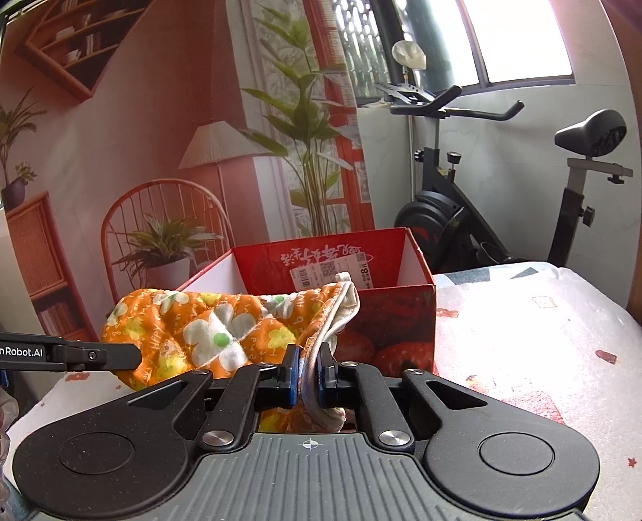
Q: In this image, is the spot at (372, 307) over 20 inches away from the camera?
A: No
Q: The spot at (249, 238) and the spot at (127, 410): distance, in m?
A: 0.890 meters
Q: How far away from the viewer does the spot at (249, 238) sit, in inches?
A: 36.4 inches
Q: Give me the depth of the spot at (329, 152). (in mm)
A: 929 millimeters
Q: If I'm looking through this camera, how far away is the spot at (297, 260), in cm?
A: 50.8 centimeters
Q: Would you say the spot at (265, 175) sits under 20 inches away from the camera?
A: No
